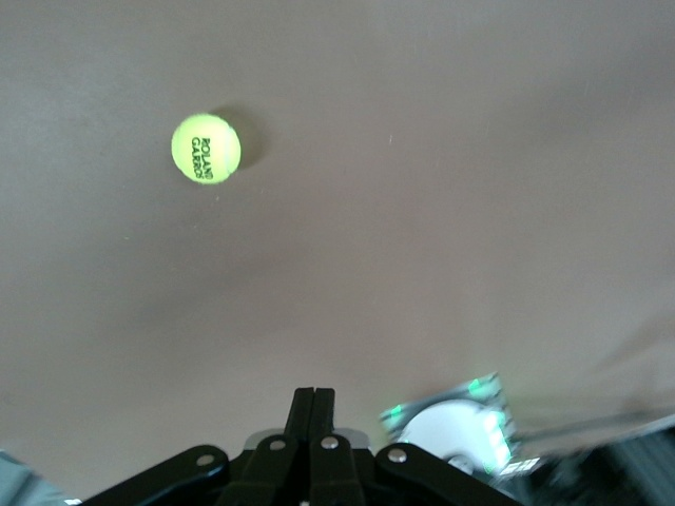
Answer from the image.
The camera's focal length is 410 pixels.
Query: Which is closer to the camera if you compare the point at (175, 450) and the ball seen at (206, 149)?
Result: the ball seen at (206, 149)
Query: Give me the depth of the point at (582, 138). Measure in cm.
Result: 47.0 centimeters
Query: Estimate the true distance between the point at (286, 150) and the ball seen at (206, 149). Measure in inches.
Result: 3.8 inches
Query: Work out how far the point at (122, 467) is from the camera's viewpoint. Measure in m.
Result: 0.697 meters
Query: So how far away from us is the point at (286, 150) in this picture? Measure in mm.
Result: 460 millimeters
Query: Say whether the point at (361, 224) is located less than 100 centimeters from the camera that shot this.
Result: yes
